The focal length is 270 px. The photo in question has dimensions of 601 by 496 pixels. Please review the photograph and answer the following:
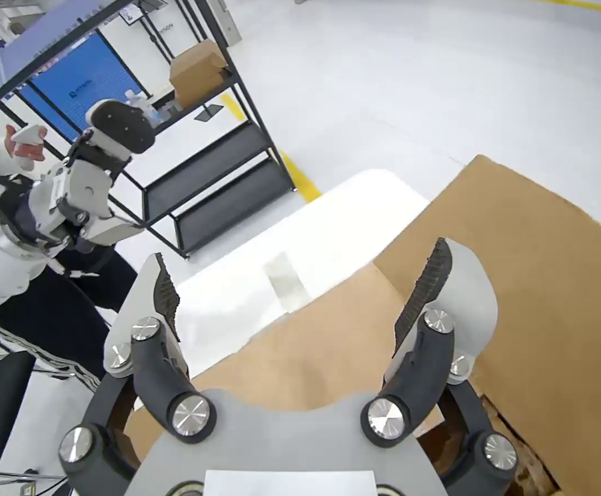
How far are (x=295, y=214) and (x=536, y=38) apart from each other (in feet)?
7.452

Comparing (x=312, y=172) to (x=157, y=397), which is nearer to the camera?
(x=157, y=397)

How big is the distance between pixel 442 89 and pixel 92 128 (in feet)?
6.399

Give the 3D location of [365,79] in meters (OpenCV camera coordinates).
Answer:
(0.484, -1.319, 1.970)

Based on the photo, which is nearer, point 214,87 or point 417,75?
point 214,87

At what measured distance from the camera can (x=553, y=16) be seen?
1559 millimetres

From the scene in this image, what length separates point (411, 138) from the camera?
1.463m

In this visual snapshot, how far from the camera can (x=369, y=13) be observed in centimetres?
266.8

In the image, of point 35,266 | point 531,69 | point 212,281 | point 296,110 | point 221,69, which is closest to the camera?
point 35,266

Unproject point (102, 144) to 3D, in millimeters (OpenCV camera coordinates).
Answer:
(-198, -102, 252)

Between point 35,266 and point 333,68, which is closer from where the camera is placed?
point 35,266

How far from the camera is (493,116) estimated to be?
51.88 inches

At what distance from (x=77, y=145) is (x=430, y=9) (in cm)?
325.8

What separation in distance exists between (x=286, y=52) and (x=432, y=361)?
352.0 centimetres

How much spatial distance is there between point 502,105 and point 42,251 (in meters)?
1.903

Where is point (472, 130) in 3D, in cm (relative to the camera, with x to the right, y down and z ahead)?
(89.9, -62.2, 133.0)

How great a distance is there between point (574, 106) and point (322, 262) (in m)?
1.663

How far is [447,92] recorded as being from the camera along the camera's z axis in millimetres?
1554

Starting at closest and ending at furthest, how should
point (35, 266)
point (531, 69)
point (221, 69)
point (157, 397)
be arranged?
point (157, 397), point (35, 266), point (221, 69), point (531, 69)

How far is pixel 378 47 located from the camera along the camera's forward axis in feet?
7.111

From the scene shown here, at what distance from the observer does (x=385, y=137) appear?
5.085ft

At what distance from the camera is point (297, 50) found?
8.978 feet

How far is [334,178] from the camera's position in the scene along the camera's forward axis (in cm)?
151.1
